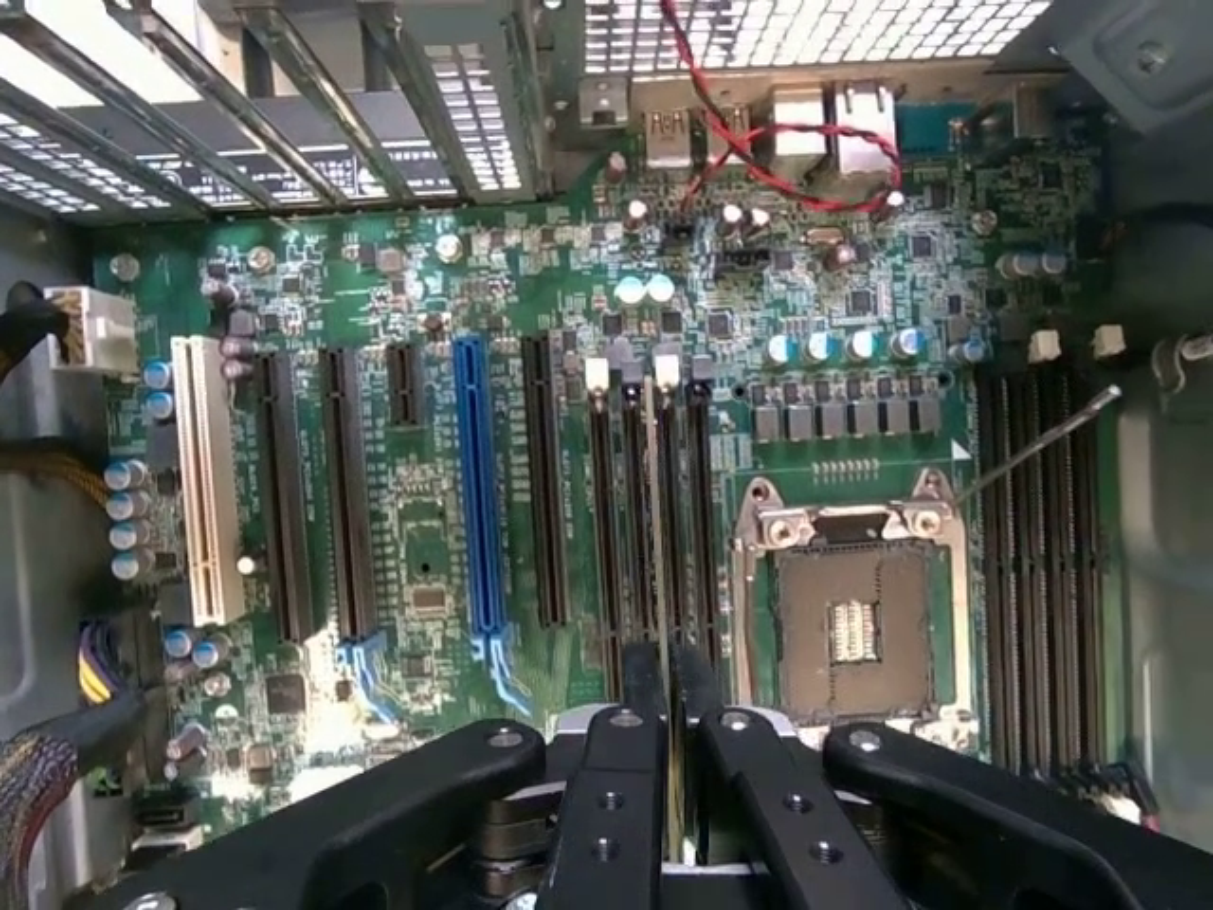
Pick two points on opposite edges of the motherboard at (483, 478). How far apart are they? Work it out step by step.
Actual size ~ 27.2 cm
Edges: (114, 518), (977, 426)
Size in pixels = sqrt((977 - 114)**2 + (518 - 426)**2) = 868 px
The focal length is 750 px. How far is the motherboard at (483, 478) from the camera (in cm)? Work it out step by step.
Depth = focal length * actual size / size in pixels = 750 * 27.2 / 868 = 23.5 cm
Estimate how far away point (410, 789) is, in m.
0.090
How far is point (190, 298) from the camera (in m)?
0.231
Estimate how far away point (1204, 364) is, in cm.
21.1
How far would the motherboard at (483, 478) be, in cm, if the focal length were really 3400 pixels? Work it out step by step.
Depth = focal length * actual size / size in pixels = 3400 * 27.2 / 868 = 106.5 cm
